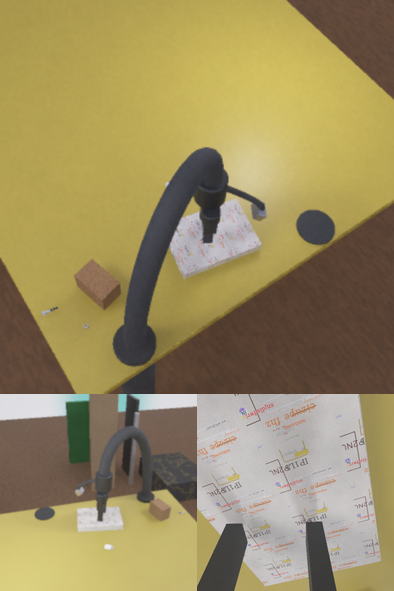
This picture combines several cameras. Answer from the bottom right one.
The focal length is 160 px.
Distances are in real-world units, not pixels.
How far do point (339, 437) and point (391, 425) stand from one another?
51mm

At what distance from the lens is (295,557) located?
0.540ft

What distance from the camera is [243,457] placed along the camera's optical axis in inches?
4.23

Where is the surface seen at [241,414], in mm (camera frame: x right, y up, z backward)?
(-32, 45, -94)

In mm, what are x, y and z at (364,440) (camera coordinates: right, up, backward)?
(43, 33, -103)

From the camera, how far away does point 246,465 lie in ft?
0.363

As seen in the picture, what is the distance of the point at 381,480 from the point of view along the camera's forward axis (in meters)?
0.147

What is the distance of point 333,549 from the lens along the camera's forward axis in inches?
6.27

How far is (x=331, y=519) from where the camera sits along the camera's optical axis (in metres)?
0.138

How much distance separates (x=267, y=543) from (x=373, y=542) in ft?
0.329

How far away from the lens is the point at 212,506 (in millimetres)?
128

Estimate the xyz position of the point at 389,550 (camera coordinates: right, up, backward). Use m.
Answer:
(0.114, -0.071, -0.199)

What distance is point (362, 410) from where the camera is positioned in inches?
4.56

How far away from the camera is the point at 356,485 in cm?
12.1
